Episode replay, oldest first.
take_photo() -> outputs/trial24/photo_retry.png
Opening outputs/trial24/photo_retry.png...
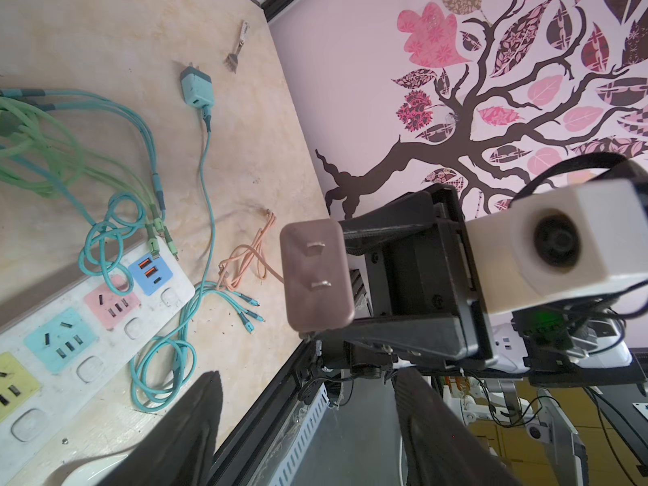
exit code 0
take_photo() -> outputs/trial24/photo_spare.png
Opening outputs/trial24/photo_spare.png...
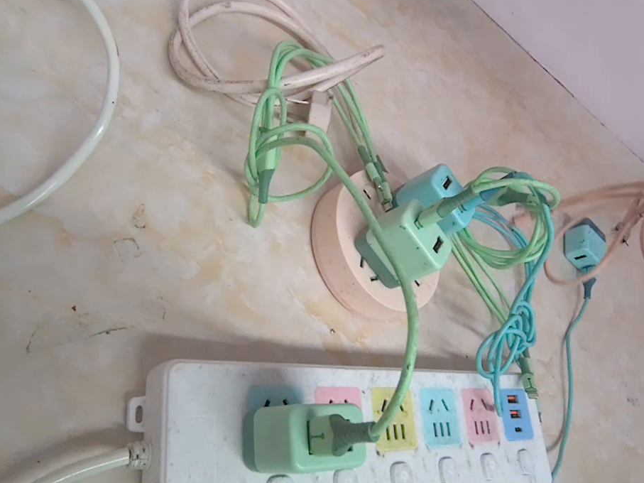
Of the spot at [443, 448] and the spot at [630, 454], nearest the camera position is the spot at [443, 448].
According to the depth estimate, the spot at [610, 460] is 0.482 m from the camera.
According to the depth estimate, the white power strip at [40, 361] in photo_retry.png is 0.186 m from the camera.
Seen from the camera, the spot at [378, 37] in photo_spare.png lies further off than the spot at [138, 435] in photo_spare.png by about 0.248 m.
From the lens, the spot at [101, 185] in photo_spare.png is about 0.254 m away.
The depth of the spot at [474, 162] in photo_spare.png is 0.508 m.
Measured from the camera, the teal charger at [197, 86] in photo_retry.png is 0.380 m away.
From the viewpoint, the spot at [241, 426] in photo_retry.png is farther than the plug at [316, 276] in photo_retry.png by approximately 0.253 m.
